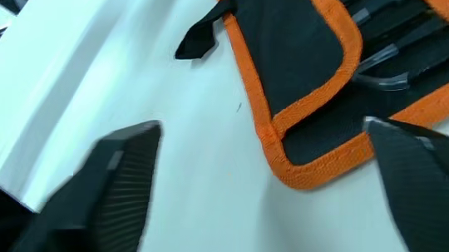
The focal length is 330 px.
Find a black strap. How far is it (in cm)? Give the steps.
Position in the image: (198, 42)
Opposite edges: (198, 22), (214, 38)
Size in the image = sqrt((214 - 198)^2 + (38 - 22)^2) = 23 px
Real size: about 1.6 cm
Depth = focal length * real size / size in the image = 330 * 1.6 / 23 = 23.0 cm
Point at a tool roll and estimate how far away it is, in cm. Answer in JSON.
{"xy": [359, 13], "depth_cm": 16.1}
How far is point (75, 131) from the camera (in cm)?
28.5
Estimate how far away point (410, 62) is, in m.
0.13
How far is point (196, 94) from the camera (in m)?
0.21
